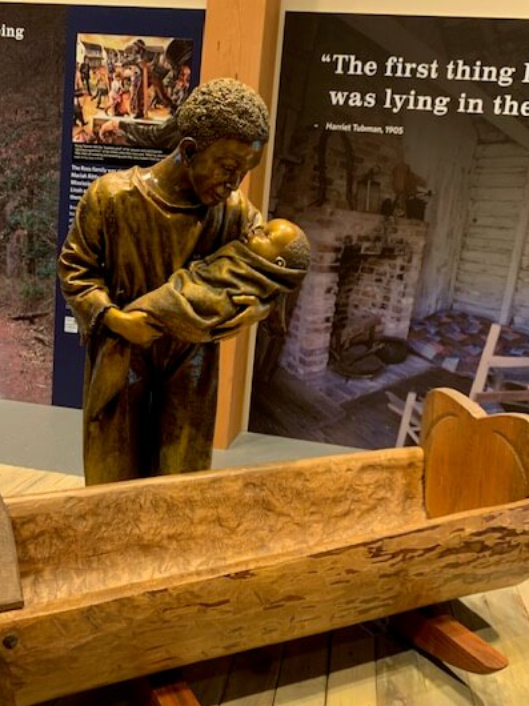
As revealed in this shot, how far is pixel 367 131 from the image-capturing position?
2.92 m

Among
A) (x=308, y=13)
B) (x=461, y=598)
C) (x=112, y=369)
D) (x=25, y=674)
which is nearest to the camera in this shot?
(x=25, y=674)

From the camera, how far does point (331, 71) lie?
289 cm

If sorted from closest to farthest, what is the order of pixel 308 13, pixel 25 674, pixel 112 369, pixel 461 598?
pixel 25 674 → pixel 112 369 → pixel 461 598 → pixel 308 13

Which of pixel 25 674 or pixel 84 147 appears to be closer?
pixel 25 674

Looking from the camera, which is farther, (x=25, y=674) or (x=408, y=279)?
(x=408, y=279)

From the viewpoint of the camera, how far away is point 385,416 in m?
3.20

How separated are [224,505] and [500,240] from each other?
1877 millimetres

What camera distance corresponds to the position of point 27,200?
127 inches

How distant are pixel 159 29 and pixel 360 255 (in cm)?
129

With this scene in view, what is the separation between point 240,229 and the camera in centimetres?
162

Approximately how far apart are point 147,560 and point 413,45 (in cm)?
229

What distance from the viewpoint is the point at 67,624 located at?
108 cm

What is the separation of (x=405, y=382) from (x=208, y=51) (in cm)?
165

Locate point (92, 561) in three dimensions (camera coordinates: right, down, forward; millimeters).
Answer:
(-388, 471, 1543)

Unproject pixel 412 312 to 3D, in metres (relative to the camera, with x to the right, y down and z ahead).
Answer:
(0.66, -0.18, 3.07)

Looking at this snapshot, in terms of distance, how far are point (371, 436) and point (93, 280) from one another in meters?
1.99

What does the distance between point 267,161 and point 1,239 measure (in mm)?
1334

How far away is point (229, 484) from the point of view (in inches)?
66.4

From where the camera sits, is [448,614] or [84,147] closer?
[448,614]

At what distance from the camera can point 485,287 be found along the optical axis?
9.84 feet

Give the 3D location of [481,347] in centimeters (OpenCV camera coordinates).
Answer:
(96, -3, 305)

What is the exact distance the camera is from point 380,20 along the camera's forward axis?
9.26 ft
